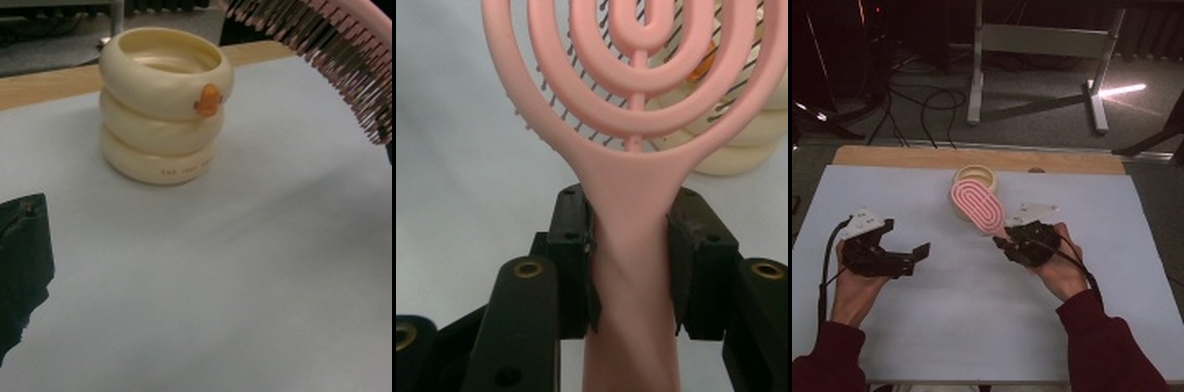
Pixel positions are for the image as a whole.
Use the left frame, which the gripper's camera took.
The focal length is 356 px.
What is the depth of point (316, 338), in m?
0.23
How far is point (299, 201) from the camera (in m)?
0.32
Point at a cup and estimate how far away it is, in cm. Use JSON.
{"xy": [162, 101], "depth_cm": 24.0}
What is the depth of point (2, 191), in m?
0.27
